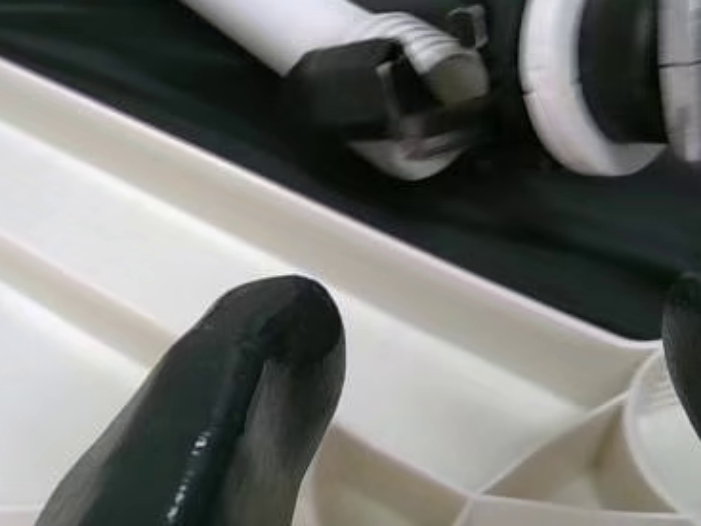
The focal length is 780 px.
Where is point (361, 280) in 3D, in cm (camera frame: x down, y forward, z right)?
(0.5, 21.2, 0.3)

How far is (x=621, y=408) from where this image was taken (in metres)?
0.165

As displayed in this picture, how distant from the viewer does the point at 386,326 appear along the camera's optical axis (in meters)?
0.205

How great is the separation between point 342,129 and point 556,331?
8.9cm

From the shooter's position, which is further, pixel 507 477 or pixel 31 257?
pixel 31 257

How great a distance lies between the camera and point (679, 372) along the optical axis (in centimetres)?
9.7

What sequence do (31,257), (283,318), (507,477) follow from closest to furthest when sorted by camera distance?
1. (283,318)
2. (507,477)
3. (31,257)

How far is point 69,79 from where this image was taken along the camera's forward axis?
30.7cm

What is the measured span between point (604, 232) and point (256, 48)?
13.8 cm

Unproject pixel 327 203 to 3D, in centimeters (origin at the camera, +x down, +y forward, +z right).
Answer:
(-1.9, 25.1, -0.7)

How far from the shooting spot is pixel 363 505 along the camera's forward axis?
0.174m

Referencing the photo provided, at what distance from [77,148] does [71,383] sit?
92mm

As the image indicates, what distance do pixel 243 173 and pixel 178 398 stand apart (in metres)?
0.165

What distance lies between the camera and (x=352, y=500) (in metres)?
0.176

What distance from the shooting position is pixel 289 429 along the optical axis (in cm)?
8.4

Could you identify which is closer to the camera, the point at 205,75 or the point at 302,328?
the point at 302,328

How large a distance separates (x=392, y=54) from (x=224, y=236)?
2.88 inches

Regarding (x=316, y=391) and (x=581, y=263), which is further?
(x=581, y=263)

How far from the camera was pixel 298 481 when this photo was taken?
92 mm

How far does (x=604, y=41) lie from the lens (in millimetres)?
171

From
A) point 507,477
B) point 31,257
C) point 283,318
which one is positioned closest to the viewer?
point 283,318

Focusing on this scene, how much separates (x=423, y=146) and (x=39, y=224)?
118 millimetres

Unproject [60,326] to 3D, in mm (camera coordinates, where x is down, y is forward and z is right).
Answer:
(17, 221, -79)
